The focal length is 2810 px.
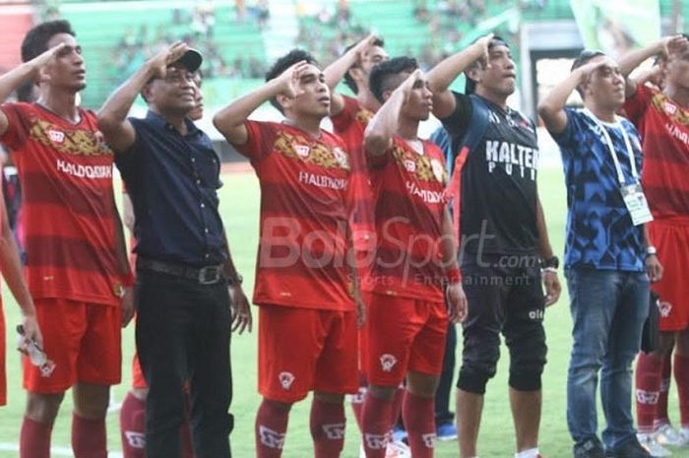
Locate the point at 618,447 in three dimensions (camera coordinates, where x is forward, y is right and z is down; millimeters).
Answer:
(14719, 1435, 1144)

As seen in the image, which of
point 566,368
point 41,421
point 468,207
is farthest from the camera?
point 566,368

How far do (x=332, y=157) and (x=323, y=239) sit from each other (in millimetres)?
511

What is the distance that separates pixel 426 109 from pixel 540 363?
1.53m

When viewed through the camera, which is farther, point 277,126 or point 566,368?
point 566,368

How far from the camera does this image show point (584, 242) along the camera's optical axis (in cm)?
1460

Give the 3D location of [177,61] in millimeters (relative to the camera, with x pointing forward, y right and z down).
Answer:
(12086, -717, -719)

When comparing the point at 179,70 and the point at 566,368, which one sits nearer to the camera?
the point at 179,70

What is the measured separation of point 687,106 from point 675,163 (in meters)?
0.70

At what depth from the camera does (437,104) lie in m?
13.9

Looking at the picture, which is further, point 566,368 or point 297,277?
point 566,368

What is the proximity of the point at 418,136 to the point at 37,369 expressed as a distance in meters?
3.29

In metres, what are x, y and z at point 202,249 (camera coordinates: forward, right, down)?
(11.91, -0.60, 0.09)

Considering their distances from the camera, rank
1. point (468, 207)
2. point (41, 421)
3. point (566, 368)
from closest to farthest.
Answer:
point (41, 421)
point (468, 207)
point (566, 368)

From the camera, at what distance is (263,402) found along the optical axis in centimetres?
1291

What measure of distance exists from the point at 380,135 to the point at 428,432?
1.54 m

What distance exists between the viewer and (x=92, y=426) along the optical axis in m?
12.1

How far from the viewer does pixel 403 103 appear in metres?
13.5

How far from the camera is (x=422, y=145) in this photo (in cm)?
1408

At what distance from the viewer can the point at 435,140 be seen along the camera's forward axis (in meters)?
17.1

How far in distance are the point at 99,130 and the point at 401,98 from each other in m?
1.89

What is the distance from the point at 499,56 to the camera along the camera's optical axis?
1441 centimetres

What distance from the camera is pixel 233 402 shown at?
60.1ft
